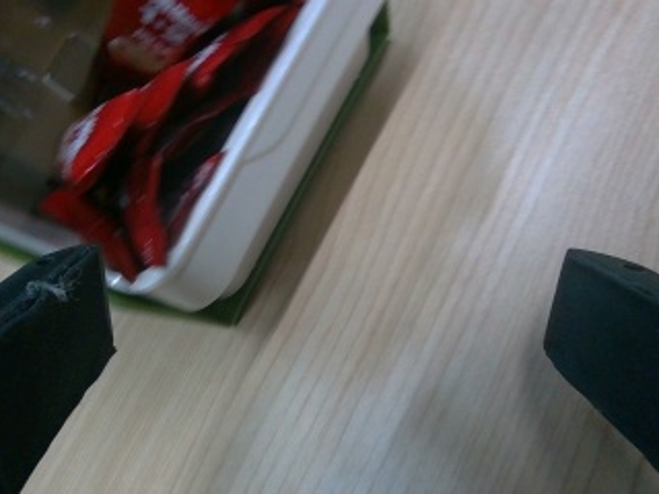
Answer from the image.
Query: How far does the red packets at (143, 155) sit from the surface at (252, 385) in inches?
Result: Roughly 3.5 in
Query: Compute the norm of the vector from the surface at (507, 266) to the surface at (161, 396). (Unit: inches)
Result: Roughly 5.6 in
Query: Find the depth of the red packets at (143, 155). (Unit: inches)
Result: Roughly 4.7 in
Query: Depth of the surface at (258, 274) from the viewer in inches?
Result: Roughly 7.0 in
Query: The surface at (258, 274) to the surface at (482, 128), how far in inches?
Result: Roughly 3.8 in
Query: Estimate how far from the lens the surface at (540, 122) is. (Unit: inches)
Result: Roughly 5.6 in
